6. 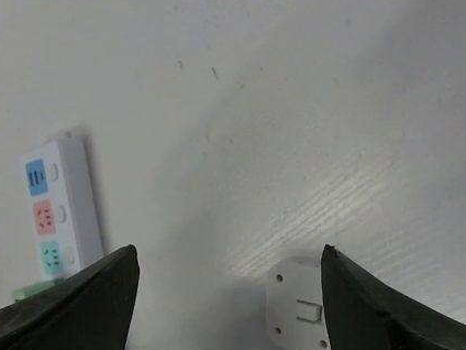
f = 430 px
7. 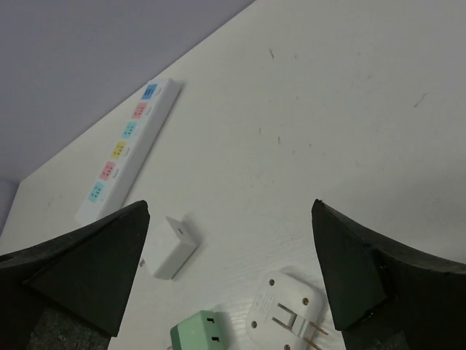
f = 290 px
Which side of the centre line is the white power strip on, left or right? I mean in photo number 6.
Left
